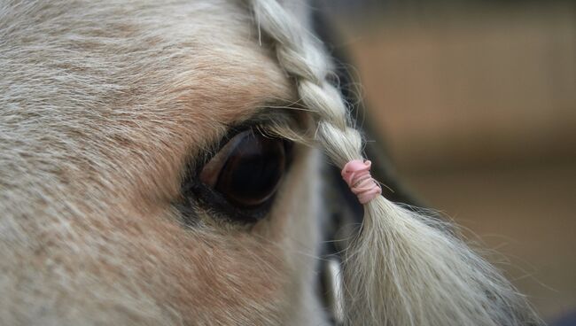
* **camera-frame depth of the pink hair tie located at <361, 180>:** 39.7 cm.
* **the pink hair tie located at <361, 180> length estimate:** 1.8 cm.
